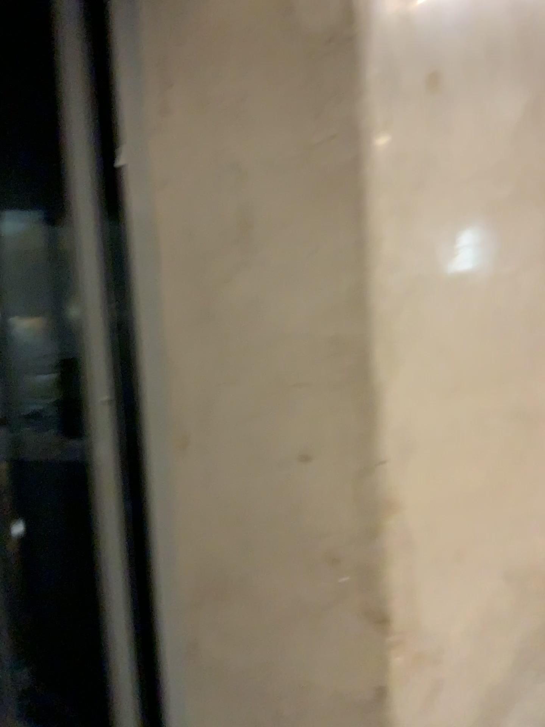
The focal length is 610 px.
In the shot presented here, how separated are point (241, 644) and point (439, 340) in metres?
0.92

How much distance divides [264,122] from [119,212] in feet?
1.50

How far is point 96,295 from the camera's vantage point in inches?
62.1

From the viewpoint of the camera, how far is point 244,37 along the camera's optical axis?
138 cm

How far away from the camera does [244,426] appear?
1.49 meters

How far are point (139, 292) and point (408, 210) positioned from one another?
0.70 m

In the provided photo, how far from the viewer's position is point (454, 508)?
153cm

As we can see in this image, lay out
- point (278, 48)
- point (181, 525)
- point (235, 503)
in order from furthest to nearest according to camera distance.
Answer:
point (181, 525) → point (235, 503) → point (278, 48)

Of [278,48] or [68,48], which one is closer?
[278,48]

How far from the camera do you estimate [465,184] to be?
1530mm

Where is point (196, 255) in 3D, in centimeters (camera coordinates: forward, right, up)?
(151, -19, 26)

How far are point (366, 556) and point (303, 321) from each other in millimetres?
544

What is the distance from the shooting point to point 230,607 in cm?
158

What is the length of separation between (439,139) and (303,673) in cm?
132

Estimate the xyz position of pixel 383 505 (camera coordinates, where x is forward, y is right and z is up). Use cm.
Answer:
(132, 24, -31)

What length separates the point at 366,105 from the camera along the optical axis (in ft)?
4.09

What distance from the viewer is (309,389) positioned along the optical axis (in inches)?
54.6

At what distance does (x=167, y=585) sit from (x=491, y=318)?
3.74 feet

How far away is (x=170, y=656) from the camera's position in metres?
1.68

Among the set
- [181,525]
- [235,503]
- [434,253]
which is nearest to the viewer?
[434,253]

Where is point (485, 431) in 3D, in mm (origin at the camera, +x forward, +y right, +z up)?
(1643, 572, -190)

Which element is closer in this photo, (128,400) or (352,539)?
(352,539)

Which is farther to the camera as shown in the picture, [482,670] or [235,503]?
[482,670]
